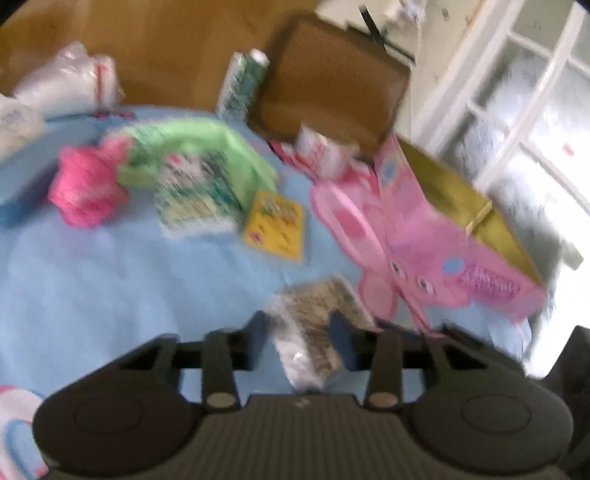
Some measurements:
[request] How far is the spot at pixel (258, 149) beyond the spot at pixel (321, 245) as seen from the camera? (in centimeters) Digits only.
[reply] 9.8
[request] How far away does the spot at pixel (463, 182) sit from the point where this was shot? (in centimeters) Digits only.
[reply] 50.3
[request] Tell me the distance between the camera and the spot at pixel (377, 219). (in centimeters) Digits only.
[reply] 32.2
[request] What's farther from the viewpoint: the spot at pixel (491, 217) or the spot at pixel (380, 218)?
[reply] spot at pixel (491, 217)
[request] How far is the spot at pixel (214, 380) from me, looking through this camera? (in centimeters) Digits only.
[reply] 6.7
